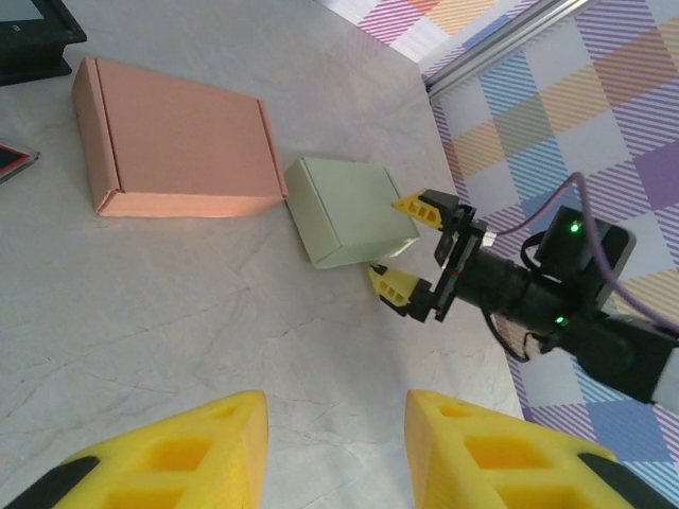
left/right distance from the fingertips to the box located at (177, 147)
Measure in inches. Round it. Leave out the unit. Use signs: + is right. -5
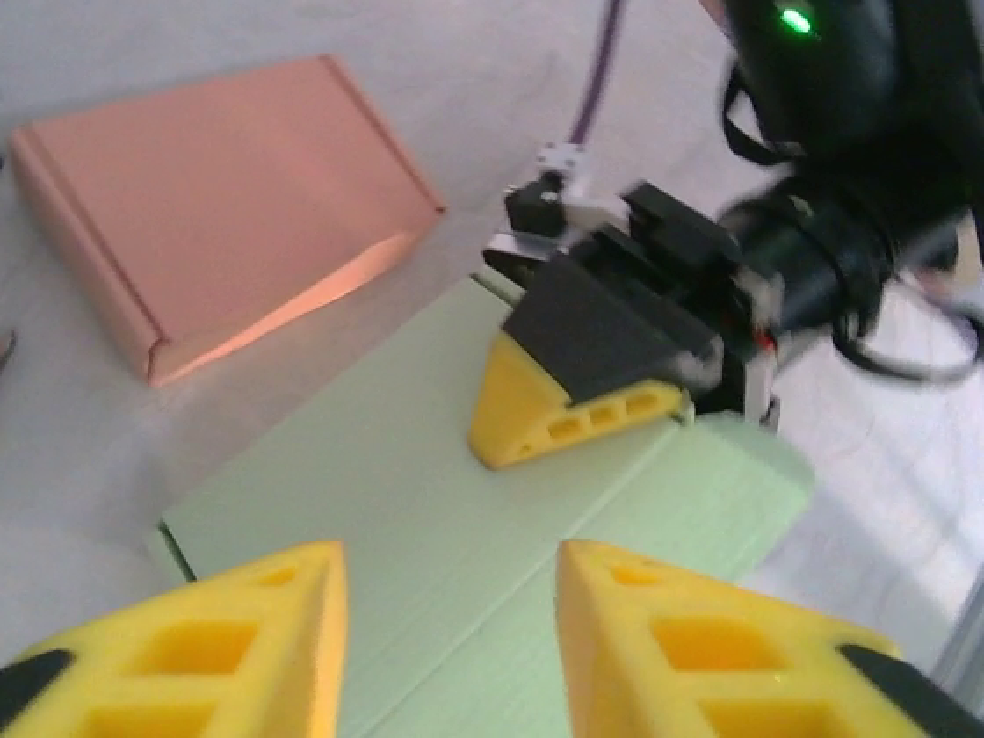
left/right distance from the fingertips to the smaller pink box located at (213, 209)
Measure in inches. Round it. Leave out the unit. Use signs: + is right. -4
